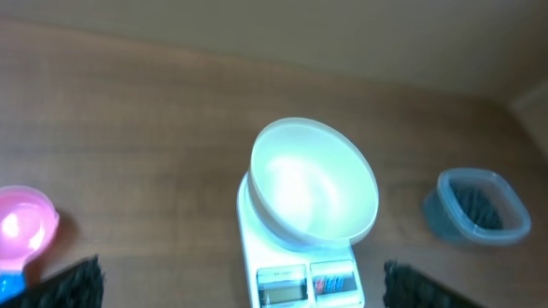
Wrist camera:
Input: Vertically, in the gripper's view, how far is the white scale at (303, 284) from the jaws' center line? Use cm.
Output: Should be 21.8 centimetres down.
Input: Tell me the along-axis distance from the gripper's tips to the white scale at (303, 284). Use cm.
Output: Roughly 20.0 centimetres.
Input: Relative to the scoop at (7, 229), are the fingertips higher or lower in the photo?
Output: In the photo, the fingertips appear lower than the scoop at (7, 229).
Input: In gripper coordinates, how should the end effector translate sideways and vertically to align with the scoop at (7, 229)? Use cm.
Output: Shift 25.4 centimetres left and 12.3 centimetres down.
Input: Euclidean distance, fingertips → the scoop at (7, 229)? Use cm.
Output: 33.7 centimetres, roughly.
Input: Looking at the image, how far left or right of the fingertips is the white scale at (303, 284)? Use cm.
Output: 6.6 centimetres right.
